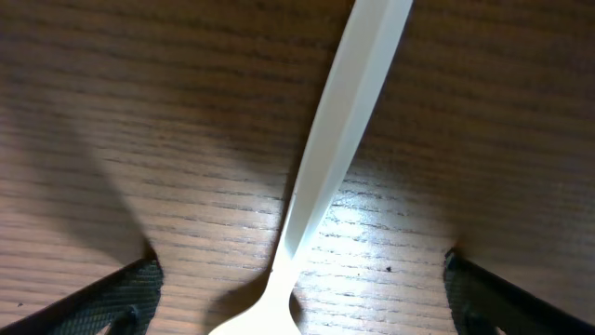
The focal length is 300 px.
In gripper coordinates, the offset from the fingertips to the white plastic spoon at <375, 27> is 16 mm to the right, 71 mm up and 3 mm back.
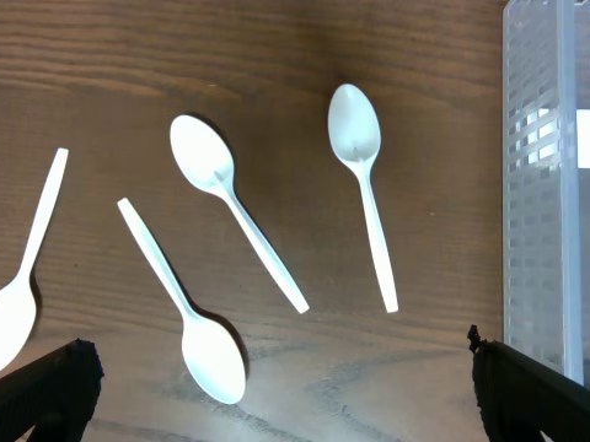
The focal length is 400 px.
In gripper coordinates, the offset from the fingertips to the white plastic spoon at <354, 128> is 53 mm to the right, 5 mm up and 224 mm forward.
